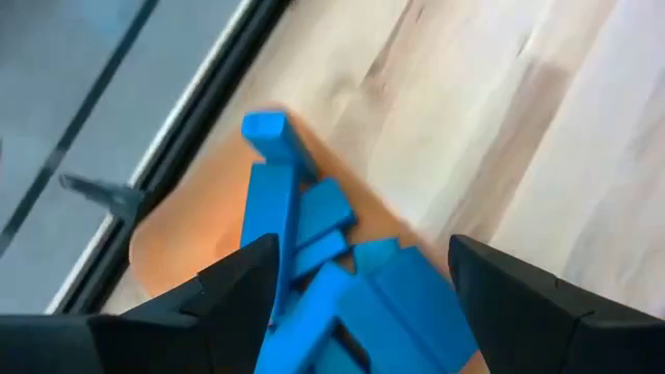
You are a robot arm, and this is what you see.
Input: Is the closest approach of the TCP's axis to the blue block at (266, 130) within 0.035 meters? Yes or no?
Output: no
